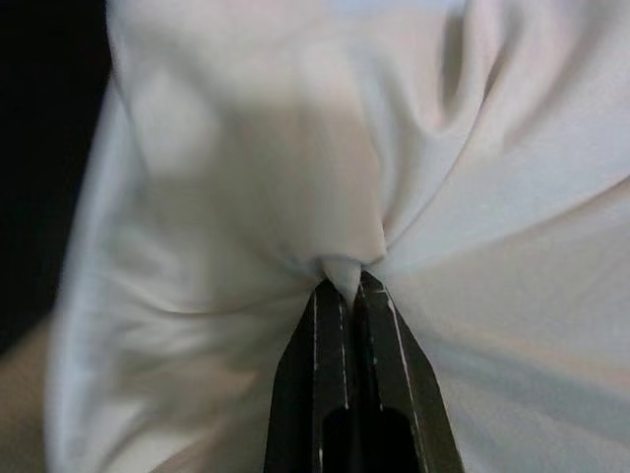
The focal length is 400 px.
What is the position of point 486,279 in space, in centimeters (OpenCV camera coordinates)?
(4.0, 1.1, 9.6)

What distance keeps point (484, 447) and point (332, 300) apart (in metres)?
0.044

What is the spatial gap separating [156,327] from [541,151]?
114mm

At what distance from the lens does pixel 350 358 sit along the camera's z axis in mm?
75

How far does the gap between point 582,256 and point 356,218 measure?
5.4cm

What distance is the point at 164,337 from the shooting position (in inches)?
4.55

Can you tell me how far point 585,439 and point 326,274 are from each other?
0.205ft

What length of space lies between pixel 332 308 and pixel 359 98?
0.164 ft

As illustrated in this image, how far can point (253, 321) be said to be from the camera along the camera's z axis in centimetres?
11.1

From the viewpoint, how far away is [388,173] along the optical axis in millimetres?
96

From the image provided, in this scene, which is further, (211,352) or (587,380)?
(211,352)

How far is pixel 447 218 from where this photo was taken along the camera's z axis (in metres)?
0.097

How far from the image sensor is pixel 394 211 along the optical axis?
9.4cm

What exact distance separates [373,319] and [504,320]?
0.109 feet

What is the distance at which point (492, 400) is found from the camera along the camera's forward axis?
0.280 feet

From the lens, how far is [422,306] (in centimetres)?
9.6

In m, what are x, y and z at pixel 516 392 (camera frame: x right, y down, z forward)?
(0.041, 0.034, 0.085)

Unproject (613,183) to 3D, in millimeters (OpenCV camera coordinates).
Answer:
(70, -12, 95)

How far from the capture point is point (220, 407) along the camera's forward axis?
10.8 cm

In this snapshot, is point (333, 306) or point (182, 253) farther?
point (182, 253)
